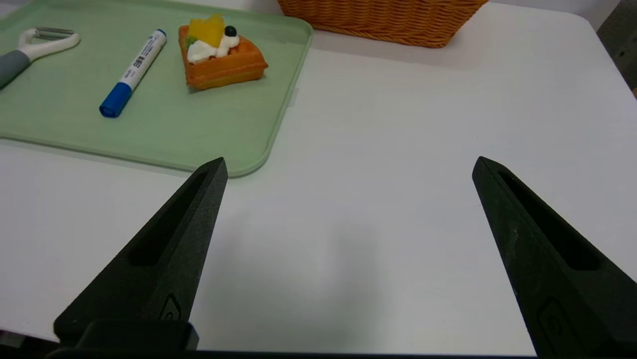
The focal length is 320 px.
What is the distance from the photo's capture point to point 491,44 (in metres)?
0.440

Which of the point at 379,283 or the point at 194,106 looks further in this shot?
the point at 194,106

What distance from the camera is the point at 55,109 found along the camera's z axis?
0.328m

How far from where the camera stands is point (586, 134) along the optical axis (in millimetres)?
344

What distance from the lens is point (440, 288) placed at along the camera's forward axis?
239mm

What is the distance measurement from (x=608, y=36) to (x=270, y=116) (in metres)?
0.930

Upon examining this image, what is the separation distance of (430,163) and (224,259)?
8.07 inches

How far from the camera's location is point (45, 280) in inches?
9.01

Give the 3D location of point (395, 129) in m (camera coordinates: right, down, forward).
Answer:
(0.077, -0.054, 0.335)

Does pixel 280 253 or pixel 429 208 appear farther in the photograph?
pixel 429 208

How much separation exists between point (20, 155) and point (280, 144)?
238mm

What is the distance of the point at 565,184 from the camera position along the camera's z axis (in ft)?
0.993

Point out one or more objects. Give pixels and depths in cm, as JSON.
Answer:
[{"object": "waffle", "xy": [221, 54], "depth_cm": 33.4}, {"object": "tray", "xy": [275, 122], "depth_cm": 32.9}]

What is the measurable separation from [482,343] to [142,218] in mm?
271

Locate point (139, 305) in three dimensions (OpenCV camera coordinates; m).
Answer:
(-0.035, 0.024, 0.062)

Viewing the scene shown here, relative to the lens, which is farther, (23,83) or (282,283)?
(23,83)

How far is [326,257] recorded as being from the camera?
0.249 meters

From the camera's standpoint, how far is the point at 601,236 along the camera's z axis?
0.891 feet
